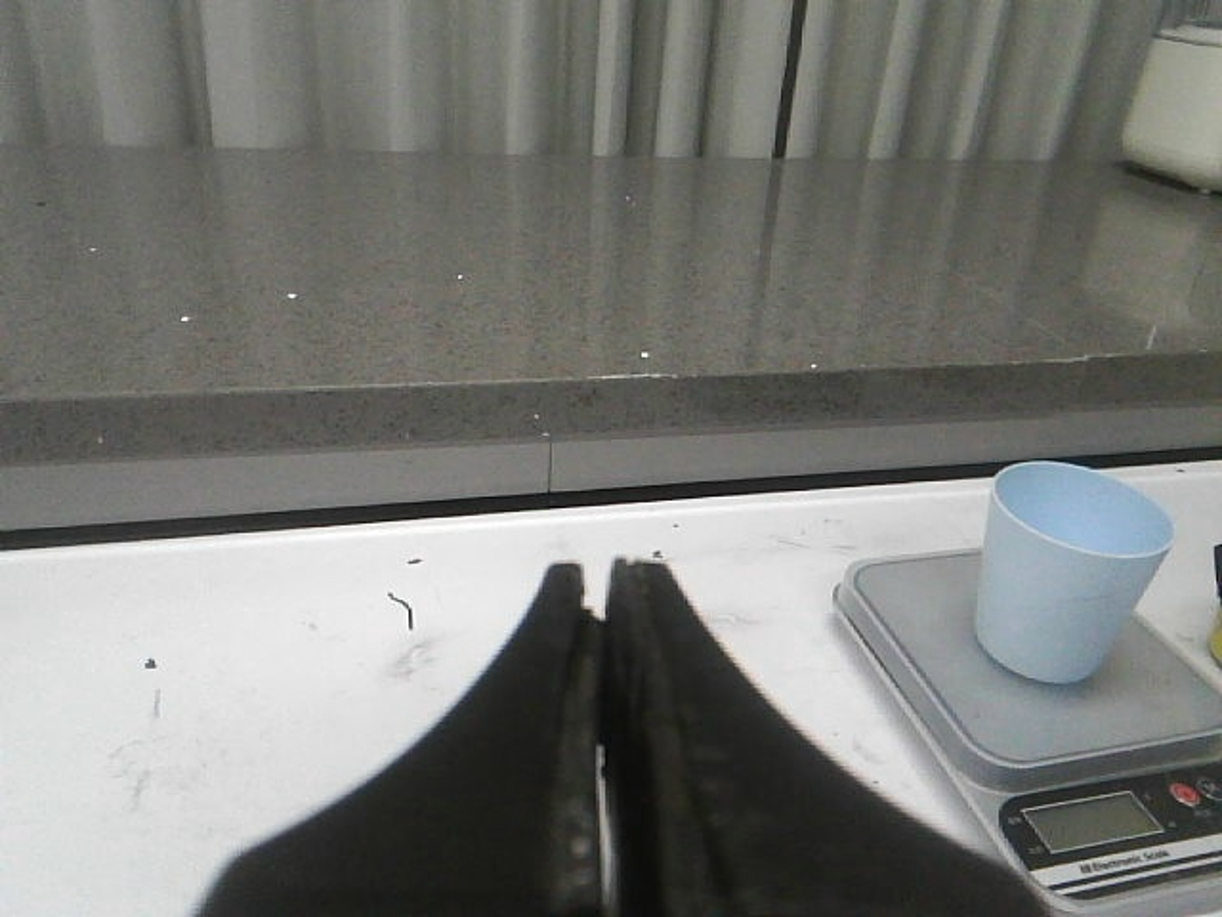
Measured horizontally, which side edge of the photo is a shorter distance from the cup: right or left? Return JSON.
=> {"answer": "right"}
Suppose the image is mirrored across its vertical midline. Is the cup then left or right of centre? Return JSON.
=> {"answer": "left"}
